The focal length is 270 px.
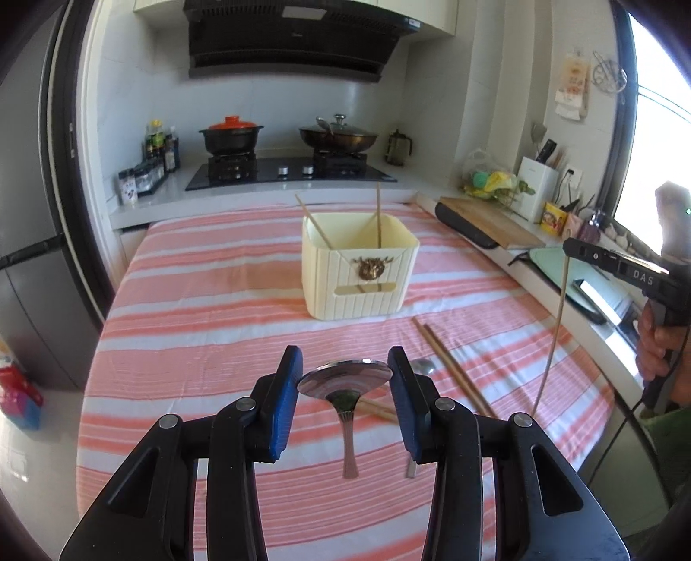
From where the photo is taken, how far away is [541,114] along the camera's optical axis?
0.729 m

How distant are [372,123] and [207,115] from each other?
830 millimetres

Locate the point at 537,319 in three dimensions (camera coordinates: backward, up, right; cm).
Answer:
(-45.7, -7.3, 41.5)

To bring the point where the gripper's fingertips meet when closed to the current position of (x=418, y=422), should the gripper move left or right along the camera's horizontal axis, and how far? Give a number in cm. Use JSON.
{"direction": "right", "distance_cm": 2.3}

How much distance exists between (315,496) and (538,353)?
17.10 inches

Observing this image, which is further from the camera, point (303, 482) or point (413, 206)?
point (413, 206)

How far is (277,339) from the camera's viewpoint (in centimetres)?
36.5

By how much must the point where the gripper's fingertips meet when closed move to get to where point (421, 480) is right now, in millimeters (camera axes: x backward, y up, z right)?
(-92, -175, 84)

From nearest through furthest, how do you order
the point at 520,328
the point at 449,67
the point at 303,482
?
the point at 303,482 → the point at 520,328 → the point at 449,67

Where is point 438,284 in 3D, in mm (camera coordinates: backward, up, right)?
(-519, 3, 194)

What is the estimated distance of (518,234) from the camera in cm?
63.5

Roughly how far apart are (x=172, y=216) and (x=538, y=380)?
3.084 ft

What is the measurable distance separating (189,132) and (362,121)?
0.864 m

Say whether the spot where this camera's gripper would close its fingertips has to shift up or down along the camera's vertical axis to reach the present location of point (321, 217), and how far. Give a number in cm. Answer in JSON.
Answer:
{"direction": "up", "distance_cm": 14.7}

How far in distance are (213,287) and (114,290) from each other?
516mm

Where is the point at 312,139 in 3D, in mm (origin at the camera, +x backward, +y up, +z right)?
(-900, 555, -117)

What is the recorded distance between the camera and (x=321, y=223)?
43.6cm

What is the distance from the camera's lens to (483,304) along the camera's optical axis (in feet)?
1.583

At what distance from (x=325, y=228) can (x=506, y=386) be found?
15.32 inches

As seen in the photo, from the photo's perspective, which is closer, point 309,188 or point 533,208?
point 309,188

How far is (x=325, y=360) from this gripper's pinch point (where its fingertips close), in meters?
0.227

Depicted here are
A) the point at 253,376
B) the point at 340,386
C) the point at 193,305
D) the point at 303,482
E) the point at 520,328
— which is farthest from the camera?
the point at 520,328

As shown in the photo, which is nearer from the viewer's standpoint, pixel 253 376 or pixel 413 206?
pixel 253 376

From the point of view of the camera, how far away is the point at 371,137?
93.0 cm

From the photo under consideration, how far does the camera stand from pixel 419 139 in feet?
3.697

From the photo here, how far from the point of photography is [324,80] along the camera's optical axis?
3.300 ft

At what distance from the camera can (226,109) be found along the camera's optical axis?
3.086 feet
